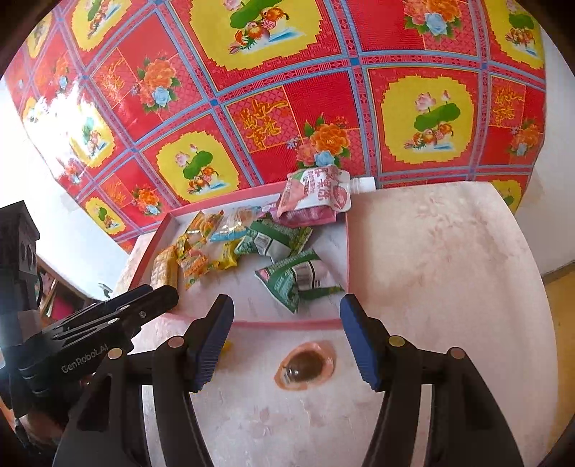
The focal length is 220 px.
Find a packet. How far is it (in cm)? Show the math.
Position in the image: (302, 276)
Opposite edges: (271, 294), (326, 267)
Span in the image = √((326 - 271)² + (294 - 267)²) = 61 px
True span ≈ 5.2 cm
Depth = focal length × true span / span in the image = 220 × 5.2 / 61 = 18.8 cm
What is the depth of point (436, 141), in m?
0.190
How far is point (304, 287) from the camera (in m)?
0.176
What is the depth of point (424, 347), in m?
0.132
